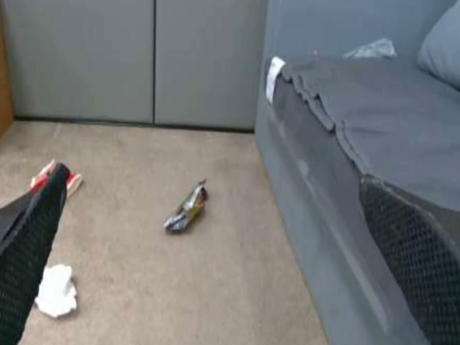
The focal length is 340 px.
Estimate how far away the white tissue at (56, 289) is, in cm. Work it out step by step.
Real size ~ 9.7 cm
Edges: (56, 265), (56, 317)
Size in pixels = 317 - 265 = 52 px
Depth = focal length * real size / size in pixels = 340 * 9.7 / 52 = 63.4 cm
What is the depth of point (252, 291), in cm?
72.8
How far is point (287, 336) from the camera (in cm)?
64.1
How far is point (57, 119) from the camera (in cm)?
135.5
